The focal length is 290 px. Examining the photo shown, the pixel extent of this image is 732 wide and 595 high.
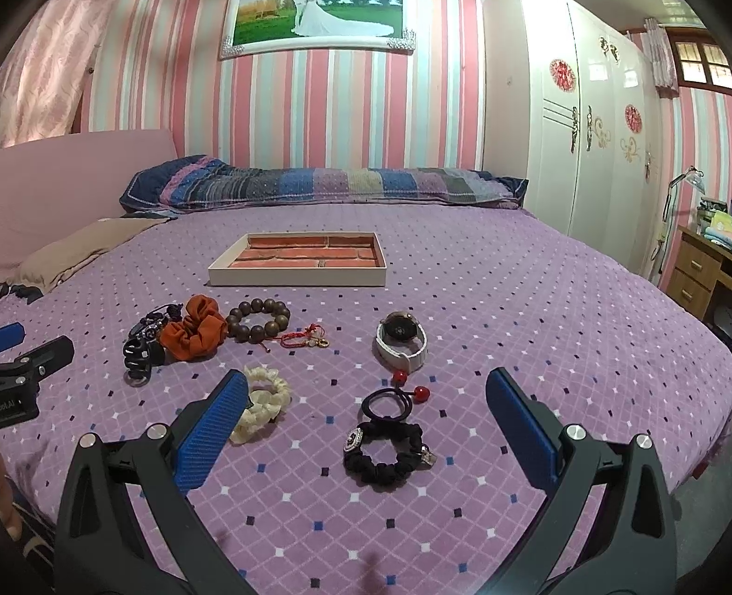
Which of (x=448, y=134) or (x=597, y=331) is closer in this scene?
(x=597, y=331)

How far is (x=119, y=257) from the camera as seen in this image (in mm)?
633

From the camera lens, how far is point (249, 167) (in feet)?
5.683

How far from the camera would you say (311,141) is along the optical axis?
1.695 m

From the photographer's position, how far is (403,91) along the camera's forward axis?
1.563m

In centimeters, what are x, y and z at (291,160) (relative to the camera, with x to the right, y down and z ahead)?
(-50.3, -92.0, 174.6)

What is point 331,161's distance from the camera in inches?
69.80

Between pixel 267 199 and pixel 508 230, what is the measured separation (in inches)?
40.87

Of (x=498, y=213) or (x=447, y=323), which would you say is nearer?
(x=447, y=323)

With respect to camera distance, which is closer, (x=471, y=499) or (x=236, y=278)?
(x=471, y=499)

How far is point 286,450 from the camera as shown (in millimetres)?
215

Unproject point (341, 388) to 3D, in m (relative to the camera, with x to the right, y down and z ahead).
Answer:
(-0.025, 0.092, 0.283)

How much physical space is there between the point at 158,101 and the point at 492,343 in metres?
2.435

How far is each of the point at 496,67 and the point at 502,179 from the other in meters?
0.863

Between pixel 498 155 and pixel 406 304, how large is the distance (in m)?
1.661

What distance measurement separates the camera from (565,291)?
1.654 ft

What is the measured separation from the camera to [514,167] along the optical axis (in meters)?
1.409

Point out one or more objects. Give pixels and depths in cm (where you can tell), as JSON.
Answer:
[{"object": "orange scrunchie", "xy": [195, 332]}, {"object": "white wardrobe", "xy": [593, 134]}, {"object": "white watch", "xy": [402, 344], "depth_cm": 35.6}, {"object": "red-bead hair tie", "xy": [395, 400]}, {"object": "black scrunchie", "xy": [386, 449], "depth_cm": 22.3}, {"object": "red cord charm", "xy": [305, 340]}]
